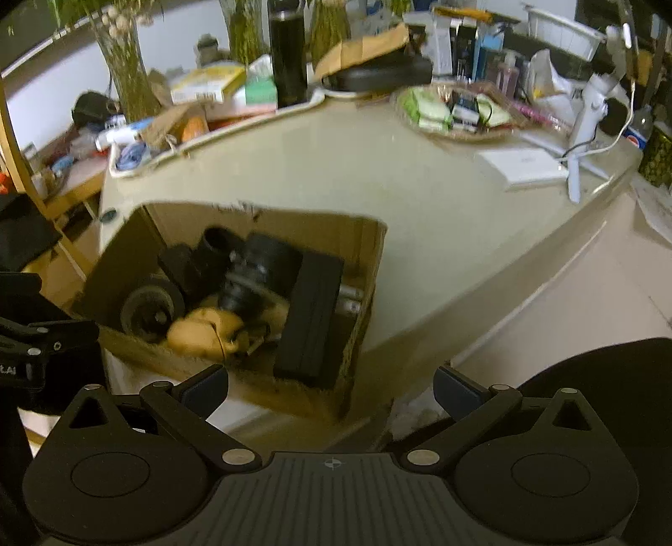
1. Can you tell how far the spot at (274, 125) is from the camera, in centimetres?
49.5 cm
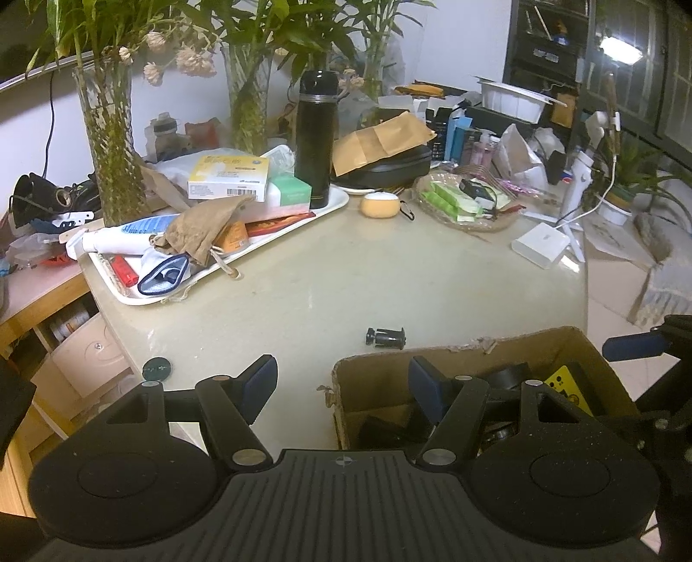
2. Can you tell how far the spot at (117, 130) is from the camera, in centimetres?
33.9 cm
